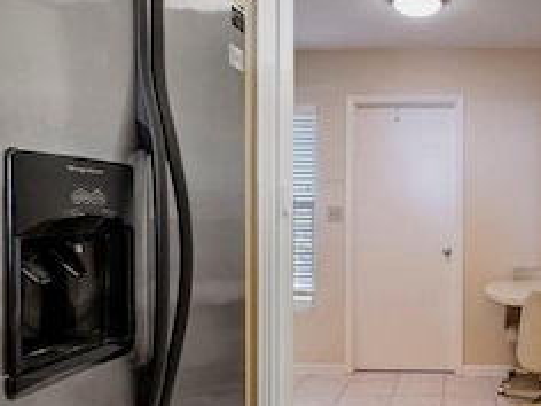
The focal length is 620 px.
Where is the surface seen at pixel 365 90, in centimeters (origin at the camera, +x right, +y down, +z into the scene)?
(72, -81, 446)

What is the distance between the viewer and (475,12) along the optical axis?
11.3 ft

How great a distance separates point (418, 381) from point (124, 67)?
358 centimetres

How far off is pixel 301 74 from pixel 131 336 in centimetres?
366

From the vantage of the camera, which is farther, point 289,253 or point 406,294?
point 406,294

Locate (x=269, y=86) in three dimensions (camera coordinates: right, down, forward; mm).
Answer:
(21, -406, 2235)

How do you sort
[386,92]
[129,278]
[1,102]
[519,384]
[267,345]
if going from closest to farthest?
[1,102], [129,278], [267,345], [519,384], [386,92]

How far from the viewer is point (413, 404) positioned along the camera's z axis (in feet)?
12.0

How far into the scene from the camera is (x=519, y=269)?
4.13 metres

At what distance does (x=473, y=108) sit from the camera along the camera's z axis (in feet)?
13.9

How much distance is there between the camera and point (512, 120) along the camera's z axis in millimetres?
4147

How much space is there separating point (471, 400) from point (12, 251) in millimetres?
3397

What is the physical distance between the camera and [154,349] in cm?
118

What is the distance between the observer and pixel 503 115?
4.17 meters

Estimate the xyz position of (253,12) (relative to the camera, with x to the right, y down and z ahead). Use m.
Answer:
(-0.03, -0.67, 2.27)

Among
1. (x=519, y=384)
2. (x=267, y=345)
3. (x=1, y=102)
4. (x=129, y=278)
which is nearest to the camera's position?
(x=1, y=102)

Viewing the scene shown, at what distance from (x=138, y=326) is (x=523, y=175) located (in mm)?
3628

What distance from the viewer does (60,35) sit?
974mm

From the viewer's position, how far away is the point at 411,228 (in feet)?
14.5

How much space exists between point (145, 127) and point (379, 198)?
3.49m

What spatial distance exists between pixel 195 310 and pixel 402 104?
133 inches

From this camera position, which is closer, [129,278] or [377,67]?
[129,278]

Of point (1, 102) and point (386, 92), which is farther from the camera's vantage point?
point (386, 92)
